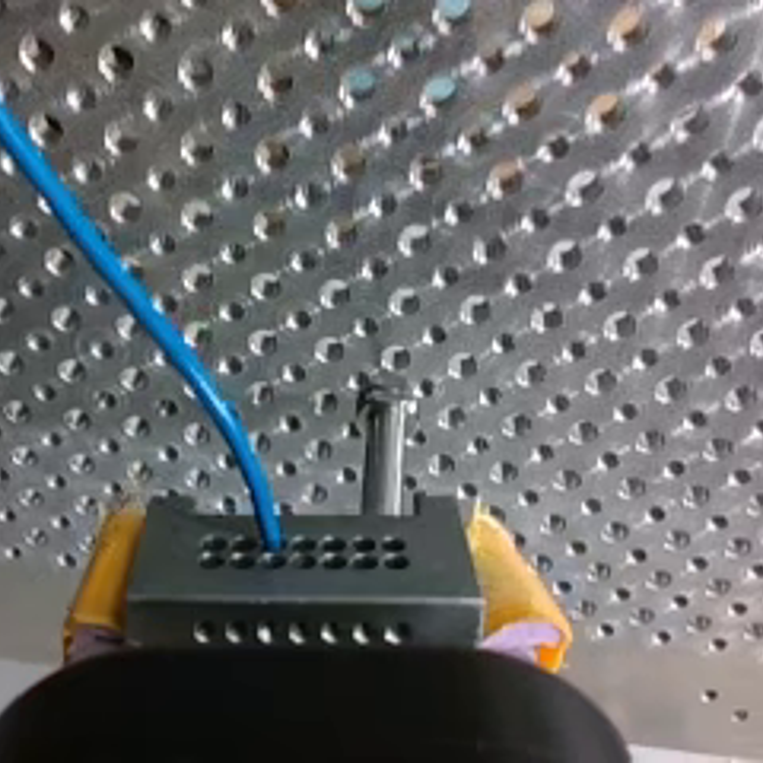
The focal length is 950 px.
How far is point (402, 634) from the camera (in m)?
0.111
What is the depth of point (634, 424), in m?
0.292
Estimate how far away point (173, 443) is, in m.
0.319
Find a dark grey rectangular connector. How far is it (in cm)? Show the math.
Position in the image: (367, 583)
Edge pixels: (135, 570), (472, 570)
Span in pixels = 472 - 135 = 337 px
Real span ~ 4.0 cm
Depth = focal length * real span / span in pixels = 950 * 4.0 / 337 = 11.3 cm
